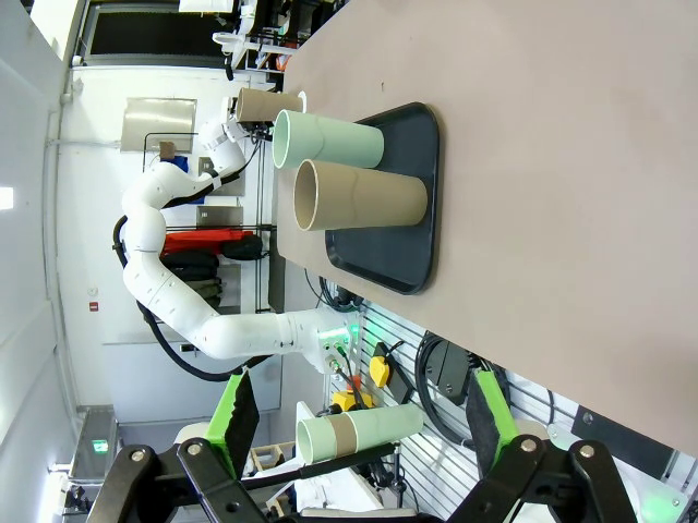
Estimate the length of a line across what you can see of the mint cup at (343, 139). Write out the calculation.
True size ~ 17.2 cm
Endpoints: (273, 139), (383, 139)
Apparent size = 383 - 273 = 110 px
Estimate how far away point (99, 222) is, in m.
3.72
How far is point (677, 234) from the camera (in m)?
0.22
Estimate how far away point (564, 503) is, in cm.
8.6
